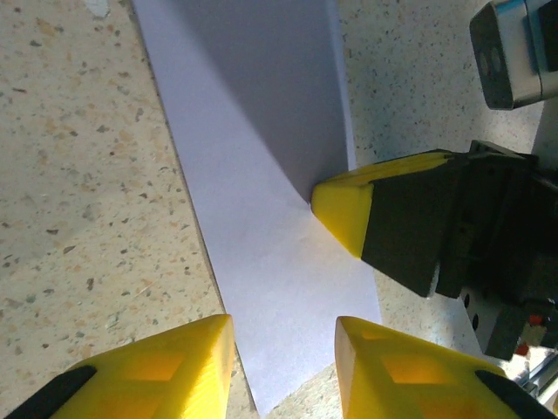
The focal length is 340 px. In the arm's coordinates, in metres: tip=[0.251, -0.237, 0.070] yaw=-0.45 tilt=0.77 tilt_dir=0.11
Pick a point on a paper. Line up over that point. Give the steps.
Paper: pixel (248, 70)
Going straight down, the gripper lands at: (191, 281)
Offset right in the picture ≈ 0.028 m
Offset up in the picture ≈ 0.089 m
Picture right, in the arm's axes = (cos(yaw), sin(yaw)) = (cos(-0.45), sin(-0.45)) = (0.900, -0.435)
Picture up, in the arm's axes = (-sin(yaw), cos(yaw)) = (0.435, 0.900)
Move = offset right × picture right + offset up × picture up = 0.028 × (0.900, -0.435) + 0.089 × (0.435, 0.900) = (0.064, 0.068) m
Target = tip + move = (0.251, -0.237) + (0.064, 0.068) = (0.315, -0.169) m
Distance to move = √(0.064² + 0.068²) = 0.093 m
Already lined up (within 0.02 m)? 0.093 ≥ 0.02, so no
